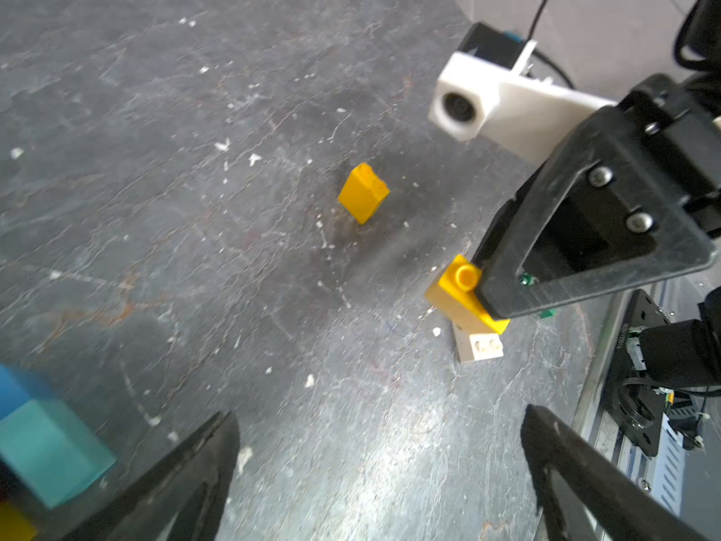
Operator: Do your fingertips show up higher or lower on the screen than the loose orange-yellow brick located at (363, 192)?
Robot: Lower
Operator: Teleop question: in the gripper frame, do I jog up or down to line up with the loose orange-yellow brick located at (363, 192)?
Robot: Up
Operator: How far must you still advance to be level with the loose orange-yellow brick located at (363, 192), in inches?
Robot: 6.9 in
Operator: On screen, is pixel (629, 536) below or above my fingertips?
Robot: Below
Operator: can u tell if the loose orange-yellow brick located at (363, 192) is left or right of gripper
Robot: Left
